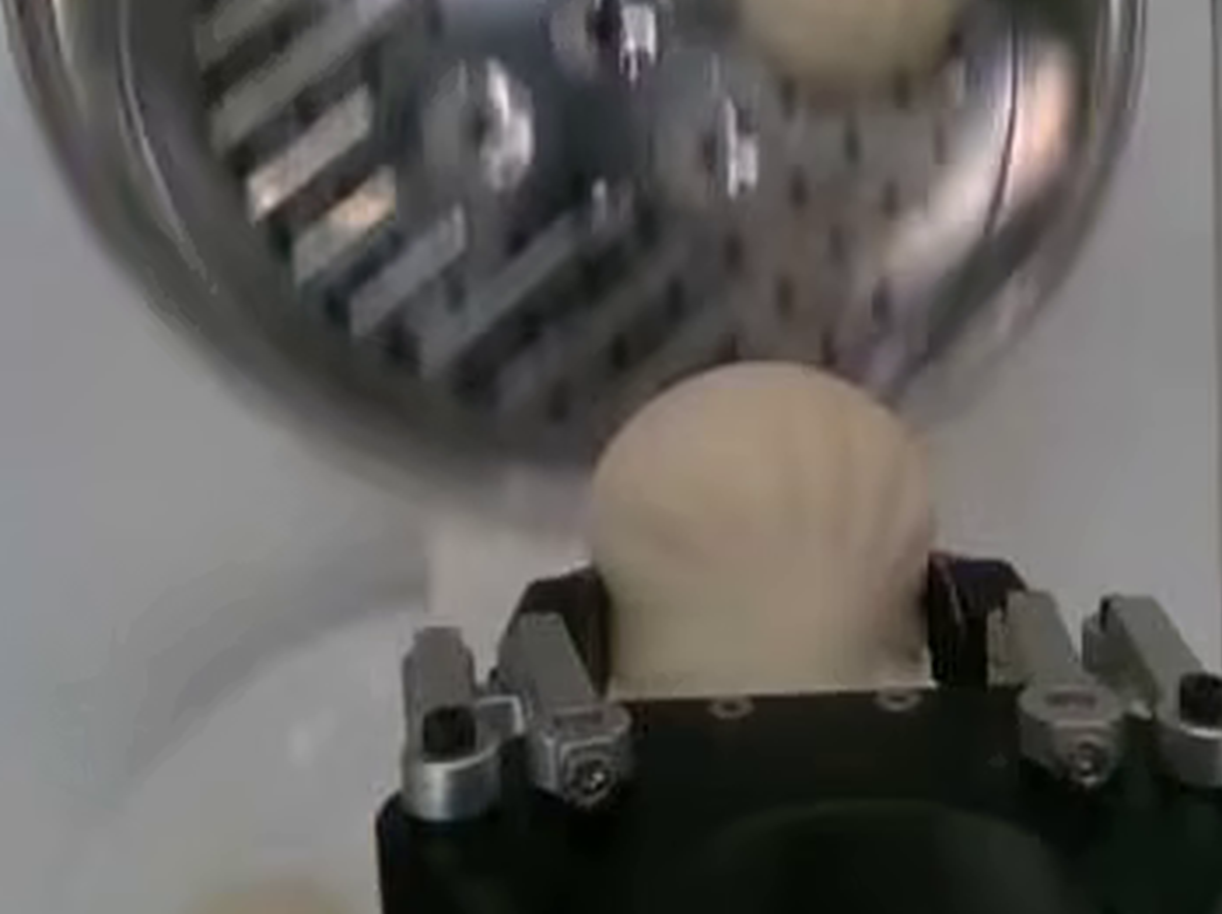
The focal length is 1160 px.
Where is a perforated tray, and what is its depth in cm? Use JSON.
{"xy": [460, 152], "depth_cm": 35.9}
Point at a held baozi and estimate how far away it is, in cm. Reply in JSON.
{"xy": [758, 527], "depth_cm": 22.0}
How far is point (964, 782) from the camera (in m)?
0.147
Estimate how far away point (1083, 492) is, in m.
0.554
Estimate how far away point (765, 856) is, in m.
0.130
